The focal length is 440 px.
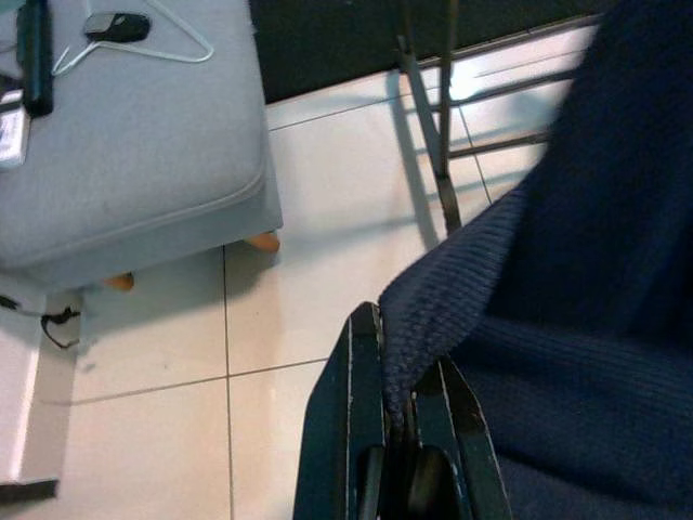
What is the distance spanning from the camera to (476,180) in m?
0.863

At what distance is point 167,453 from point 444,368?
87.6 cm

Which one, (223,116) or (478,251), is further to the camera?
(223,116)

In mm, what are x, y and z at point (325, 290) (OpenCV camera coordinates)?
(-41, 69, 853)

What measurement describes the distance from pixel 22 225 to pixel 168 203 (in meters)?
0.207

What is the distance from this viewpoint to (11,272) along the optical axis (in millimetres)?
631

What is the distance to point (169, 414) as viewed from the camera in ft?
2.721

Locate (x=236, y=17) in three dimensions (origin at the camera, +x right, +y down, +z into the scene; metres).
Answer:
(-0.174, -0.377, 0.684)

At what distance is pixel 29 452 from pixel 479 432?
3.211 ft

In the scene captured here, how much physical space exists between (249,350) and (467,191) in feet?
1.740

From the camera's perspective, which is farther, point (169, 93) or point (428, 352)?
point (169, 93)

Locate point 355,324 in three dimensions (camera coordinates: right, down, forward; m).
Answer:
(0.002, 0.013, 0.084)

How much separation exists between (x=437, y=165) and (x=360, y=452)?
0.694 meters

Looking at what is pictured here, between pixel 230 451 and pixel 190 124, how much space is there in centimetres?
56.8

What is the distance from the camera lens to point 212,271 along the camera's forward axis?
924 mm

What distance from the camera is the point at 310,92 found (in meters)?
1.053

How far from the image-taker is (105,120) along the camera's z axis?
62.4cm

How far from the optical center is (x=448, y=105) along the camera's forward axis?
59.5 centimetres

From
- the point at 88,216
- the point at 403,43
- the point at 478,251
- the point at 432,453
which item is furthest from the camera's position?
the point at 403,43

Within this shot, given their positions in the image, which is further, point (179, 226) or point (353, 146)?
point (353, 146)

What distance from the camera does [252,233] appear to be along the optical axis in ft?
2.287

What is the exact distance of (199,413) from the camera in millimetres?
819

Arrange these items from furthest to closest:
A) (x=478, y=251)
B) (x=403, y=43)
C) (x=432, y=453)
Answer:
(x=403, y=43) > (x=478, y=251) > (x=432, y=453)
